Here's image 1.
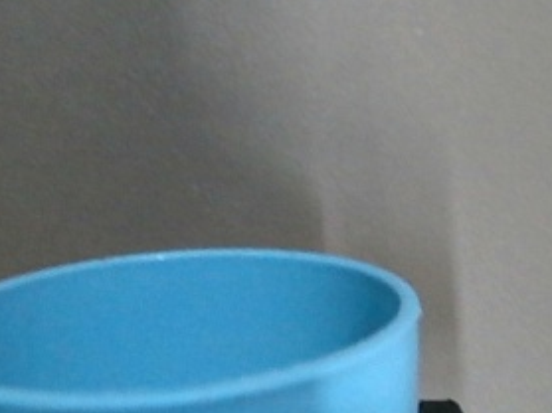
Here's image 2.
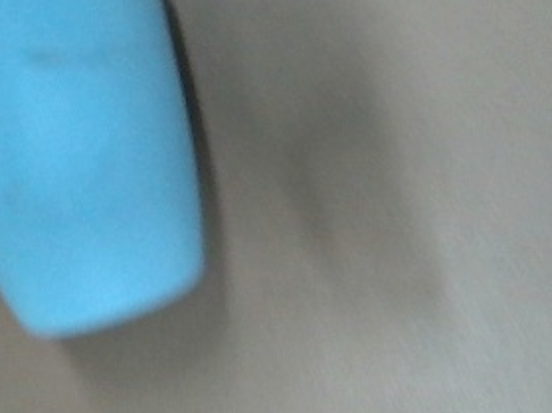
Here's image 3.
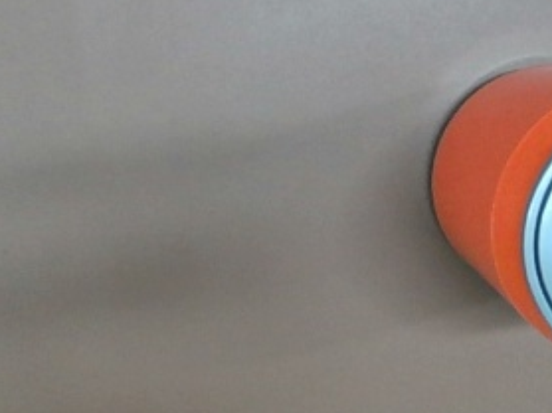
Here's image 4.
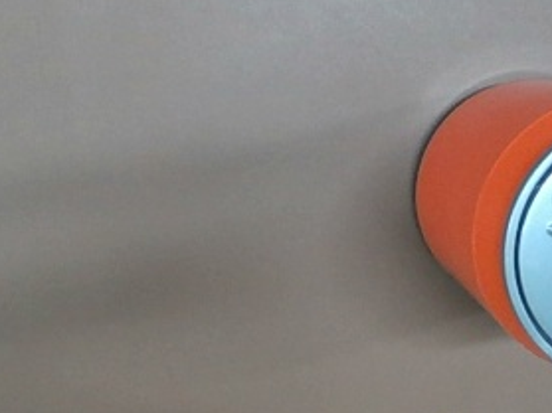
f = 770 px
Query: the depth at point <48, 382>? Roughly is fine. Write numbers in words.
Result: sixty-seven centimetres
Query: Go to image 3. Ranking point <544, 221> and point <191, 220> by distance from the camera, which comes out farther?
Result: point <191, 220>
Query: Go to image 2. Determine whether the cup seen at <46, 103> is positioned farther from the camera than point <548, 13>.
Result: no
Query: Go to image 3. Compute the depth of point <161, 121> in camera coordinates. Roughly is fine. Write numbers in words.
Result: sixty-two centimetres
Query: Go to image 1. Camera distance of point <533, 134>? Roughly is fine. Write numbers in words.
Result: eighteen centimetres
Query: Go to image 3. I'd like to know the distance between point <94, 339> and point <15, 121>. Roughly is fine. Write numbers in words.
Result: twenty centimetres
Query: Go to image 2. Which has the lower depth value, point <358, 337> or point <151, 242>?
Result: point <151, 242>
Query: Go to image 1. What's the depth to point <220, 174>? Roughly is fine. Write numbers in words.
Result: eighteen centimetres
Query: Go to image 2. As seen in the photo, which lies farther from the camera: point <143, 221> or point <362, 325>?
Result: point <362, 325>
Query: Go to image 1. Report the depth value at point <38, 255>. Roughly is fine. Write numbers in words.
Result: seventeen centimetres
